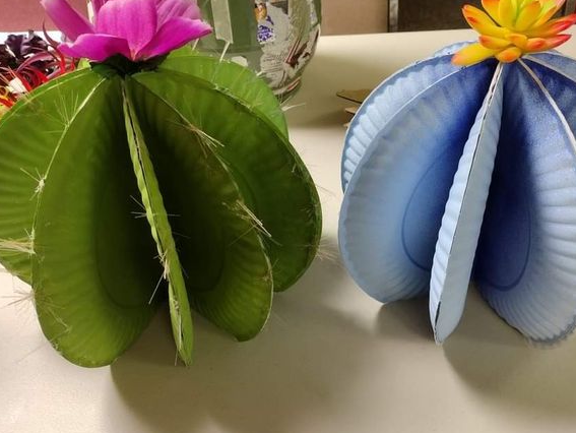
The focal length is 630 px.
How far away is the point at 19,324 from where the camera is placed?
0.43m

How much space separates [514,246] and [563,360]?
8cm

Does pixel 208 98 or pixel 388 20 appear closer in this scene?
pixel 208 98

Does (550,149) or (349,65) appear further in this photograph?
(349,65)

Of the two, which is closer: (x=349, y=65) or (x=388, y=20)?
(x=349, y=65)

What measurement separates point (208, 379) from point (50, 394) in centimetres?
9

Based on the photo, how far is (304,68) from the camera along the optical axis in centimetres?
66

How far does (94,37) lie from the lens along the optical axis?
306 mm

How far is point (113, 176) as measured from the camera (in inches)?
13.7

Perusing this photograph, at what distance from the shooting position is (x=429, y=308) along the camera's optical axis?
1.31 ft

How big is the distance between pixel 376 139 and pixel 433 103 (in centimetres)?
4

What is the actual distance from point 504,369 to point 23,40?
61 centimetres

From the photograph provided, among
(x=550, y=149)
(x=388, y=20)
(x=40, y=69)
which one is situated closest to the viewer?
(x=550, y=149)

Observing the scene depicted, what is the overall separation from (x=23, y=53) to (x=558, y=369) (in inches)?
24.2

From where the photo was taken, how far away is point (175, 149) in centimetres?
34

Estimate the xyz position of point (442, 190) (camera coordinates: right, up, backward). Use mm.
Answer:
(91, 15, -369)

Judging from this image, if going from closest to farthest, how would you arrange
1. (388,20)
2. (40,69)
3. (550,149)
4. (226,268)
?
(550,149) < (226,268) < (40,69) < (388,20)

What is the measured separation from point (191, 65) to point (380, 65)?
404 millimetres

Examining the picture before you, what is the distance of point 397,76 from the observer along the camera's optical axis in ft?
1.26

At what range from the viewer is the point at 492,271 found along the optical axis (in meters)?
0.39

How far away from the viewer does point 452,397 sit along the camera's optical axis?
0.35 meters

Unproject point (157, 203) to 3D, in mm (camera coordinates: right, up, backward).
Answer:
(-66, 6, -322)

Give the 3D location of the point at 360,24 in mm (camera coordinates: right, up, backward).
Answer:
(124, 329, -1073)
